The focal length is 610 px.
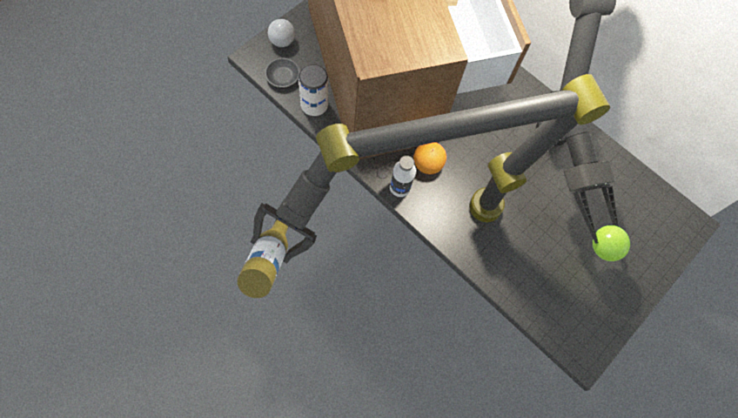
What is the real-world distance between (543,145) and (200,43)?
1916mm

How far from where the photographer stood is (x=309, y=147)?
8.044 ft

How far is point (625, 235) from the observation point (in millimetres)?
1249

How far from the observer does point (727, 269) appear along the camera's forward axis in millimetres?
2364

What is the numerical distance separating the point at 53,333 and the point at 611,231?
6.096 ft

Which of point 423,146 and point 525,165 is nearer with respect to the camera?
point 525,165

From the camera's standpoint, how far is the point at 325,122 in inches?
57.52

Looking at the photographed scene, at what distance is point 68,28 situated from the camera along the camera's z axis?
2.60 m

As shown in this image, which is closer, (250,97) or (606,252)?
(606,252)

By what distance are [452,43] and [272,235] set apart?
0.50 m

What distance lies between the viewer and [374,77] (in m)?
1.13

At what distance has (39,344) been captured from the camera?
2.10m

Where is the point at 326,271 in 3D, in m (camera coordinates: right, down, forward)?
(-0.157, 0.231, 2.262)

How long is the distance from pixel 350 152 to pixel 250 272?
264mm

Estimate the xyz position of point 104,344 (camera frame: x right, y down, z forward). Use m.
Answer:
(-0.918, 0.470, 2.114)

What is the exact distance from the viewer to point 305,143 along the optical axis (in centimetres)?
245.8

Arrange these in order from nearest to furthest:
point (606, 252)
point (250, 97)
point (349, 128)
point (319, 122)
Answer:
point (606, 252), point (349, 128), point (319, 122), point (250, 97)
